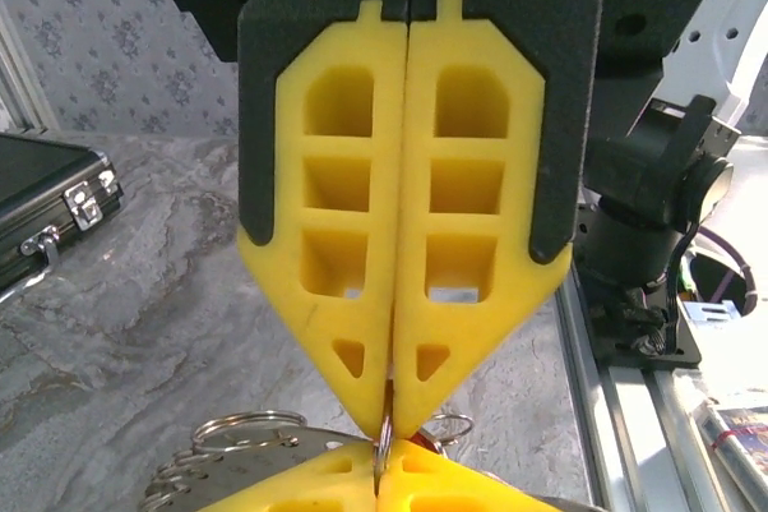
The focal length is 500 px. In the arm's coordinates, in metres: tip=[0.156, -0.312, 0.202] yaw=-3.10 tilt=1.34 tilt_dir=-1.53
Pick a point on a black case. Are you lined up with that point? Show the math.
Black case: pixel (29, 195)
Going straight down, the gripper lands at: (373, 471)
Gap right in the image ~ -0.289 m
Gap up in the image ~ 0.317 m
Image right, in the arm's axes = (cos(yaw), sin(yaw)) = (cos(-3.10), sin(-3.10)) = (-0.999, -0.042)
Image up, in the arm's axes = (-sin(yaw), cos(yaw)) = (0.042, -0.999)
Move = gap right * image right + gap up * image up = -0.289 * (-0.999, -0.042) + 0.317 * (0.042, -0.999) = (0.302, -0.305) m
Target = tip + move = (0.156, -0.312) + (0.302, -0.305) = (0.458, -0.617) m
Distance to move = sqrt(0.302**2 + (-0.305)**2) = 0.429 m
Lined up (within 0.02 m)? 0.429 >= 0.02, so no
